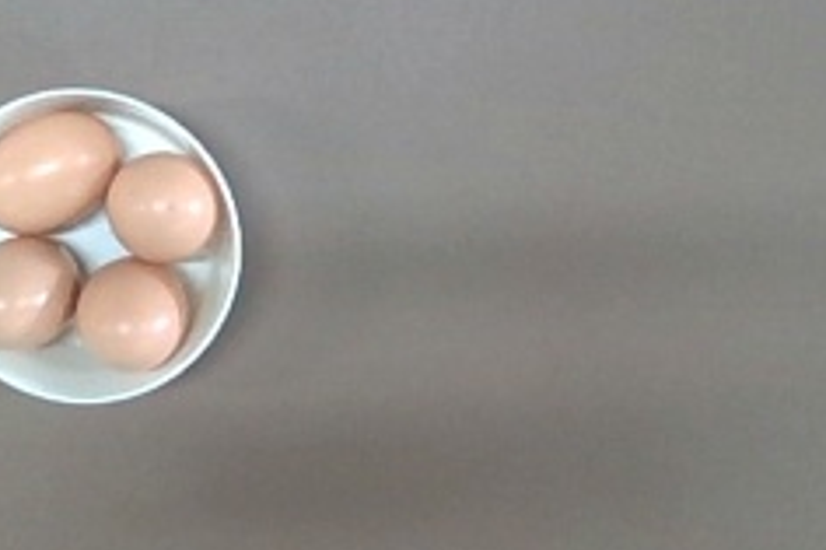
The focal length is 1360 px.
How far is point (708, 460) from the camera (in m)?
0.562
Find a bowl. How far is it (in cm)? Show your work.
Pixel: (64, 369)
Endpoints: (82, 89), (82, 404)
Apparent size = 404 − 89 = 315 px
Real size ≈ 12.0 cm
Depth = focal length × real size ÷ apparent size = 1360 × 12.0 ÷ 315 = 51.8 cm
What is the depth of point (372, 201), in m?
0.547
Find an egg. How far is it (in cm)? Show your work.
Pixel: (47, 169)
Endpoints: (23, 124), (71, 221)
Apparent size = √((71 − 23)² + (221 − 124)²) = 108 px
Real size ≈ 4.1 cm
Depth = focal length × real size ÷ apparent size = 1360 × 4.1 ÷ 108 = 51.6 cm
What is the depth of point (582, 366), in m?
0.557
